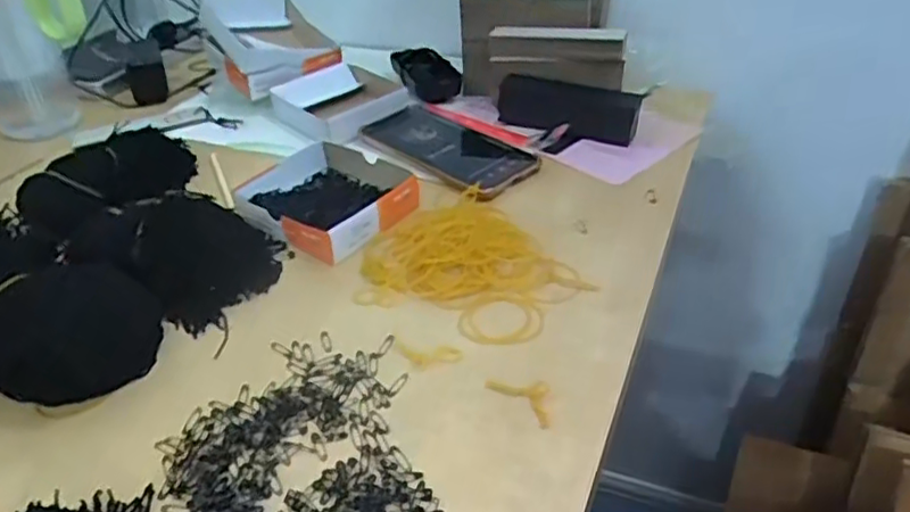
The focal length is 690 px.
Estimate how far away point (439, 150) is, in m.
0.623
